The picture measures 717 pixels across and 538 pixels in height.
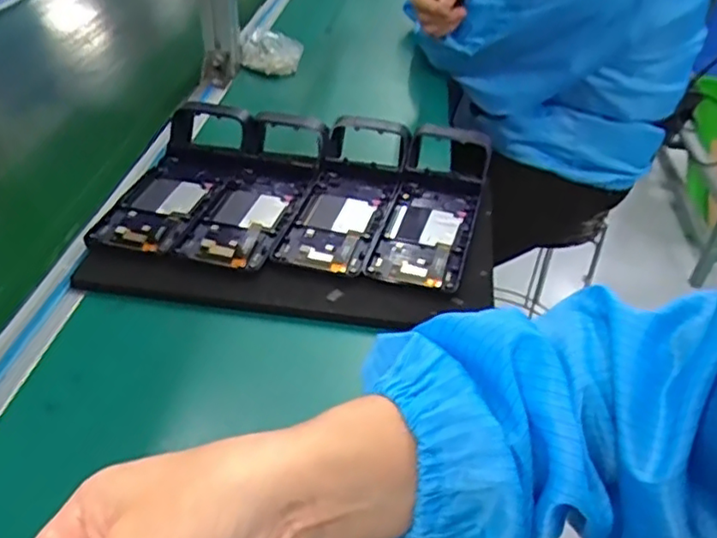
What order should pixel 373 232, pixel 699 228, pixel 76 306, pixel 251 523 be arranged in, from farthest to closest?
1. pixel 699 228
2. pixel 373 232
3. pixel 76 306
4. pixel 251 523

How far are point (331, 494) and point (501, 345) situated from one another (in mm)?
92

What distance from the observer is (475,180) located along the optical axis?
643 millimetres

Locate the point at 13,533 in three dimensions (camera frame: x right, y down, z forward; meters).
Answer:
(-0.204, 0.156, 0.382)

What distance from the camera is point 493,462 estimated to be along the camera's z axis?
9.91 inches

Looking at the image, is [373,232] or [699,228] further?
[699,228]

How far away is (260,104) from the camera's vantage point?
0.926 meters

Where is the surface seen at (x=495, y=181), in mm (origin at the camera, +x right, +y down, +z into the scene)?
(231, -148, 1090)

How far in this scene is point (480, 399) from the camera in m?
0.263

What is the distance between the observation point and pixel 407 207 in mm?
616

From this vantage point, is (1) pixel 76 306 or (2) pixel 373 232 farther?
(2) pixel 373 232

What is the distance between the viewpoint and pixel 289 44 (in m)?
0.941

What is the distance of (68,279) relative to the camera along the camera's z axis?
1.762 feet

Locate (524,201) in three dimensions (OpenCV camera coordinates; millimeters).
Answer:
(289, -117, 1123)

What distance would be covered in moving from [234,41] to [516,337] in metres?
0.739

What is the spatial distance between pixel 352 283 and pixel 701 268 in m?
1.932

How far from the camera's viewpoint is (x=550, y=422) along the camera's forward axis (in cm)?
25.9

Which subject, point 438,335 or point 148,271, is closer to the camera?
point 438,335

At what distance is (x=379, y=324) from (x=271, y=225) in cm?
15.1

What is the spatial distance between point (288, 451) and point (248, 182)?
1.473ft

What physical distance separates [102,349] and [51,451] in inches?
3.30

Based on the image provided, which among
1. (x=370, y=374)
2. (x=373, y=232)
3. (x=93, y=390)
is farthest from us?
(x=373, y=232)

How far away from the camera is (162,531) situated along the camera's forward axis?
0.698 ft
